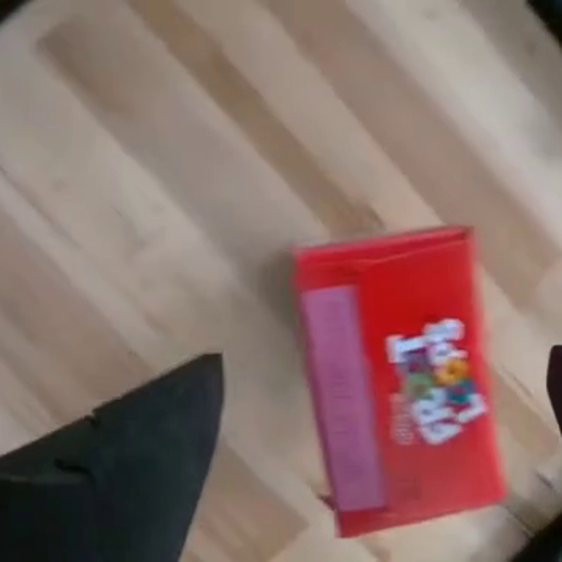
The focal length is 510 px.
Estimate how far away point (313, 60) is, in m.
0.227
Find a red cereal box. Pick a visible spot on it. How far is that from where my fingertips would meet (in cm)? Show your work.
Where the fingertips would meet: pixel (393, 367), depth: about 10.9 cm
Red cereal box: pixel (400, 373), depth: about 11.9 cm
Ahead = object depth - fingertip depth = 11.9 - 10.9 = 1.0 cm
Right of the fingertips: about 0.3 cm
Down from the fingertips: about 0.3 cm
Total distance = sqrt(ahead^2 + right^2 + down^2) = sqrt(1.0^2 + 0.3^2 + 0.3^2) = 1.1 cm
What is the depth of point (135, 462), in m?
0.069
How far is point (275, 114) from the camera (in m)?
0.228
